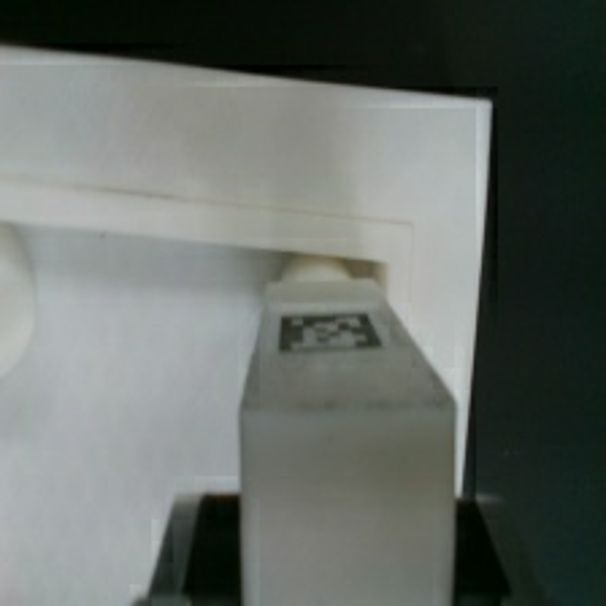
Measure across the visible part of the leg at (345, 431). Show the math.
Physical size ~ 3.1 cm
Edges: (242, 431), (453, 431)
Size in pixels = 453 - 242 = 211 px
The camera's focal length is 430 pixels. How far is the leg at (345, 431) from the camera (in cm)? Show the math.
Distance from the camera = focal length * physical size / size in pixels = 430 * 3.1 / 211 = 6.3 cm
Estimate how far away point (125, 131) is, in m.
0.118
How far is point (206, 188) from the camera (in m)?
0.120
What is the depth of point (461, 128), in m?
0.121
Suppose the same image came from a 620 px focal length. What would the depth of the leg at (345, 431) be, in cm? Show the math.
Distance from the camera = focal length * physical size / size in pixels = 620 * 3.1 / 211 = 9.1 cm
